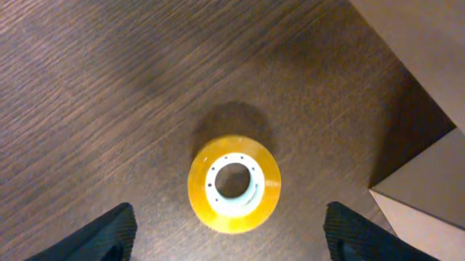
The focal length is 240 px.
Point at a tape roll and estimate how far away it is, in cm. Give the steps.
Position in the image: (235, 214)
Opposite edges: (234, 135), (234, 233)
Span in pixels = 233 - 135 = 98 px
Actual span ~ 5.7 cm
Distance from the camera = focal length * actual span / span in pixels = 240 * 5.7 / 98 = 14.0 cm
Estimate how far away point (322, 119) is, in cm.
15.9
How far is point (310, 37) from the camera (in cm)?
15.5
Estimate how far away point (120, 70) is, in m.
0.146
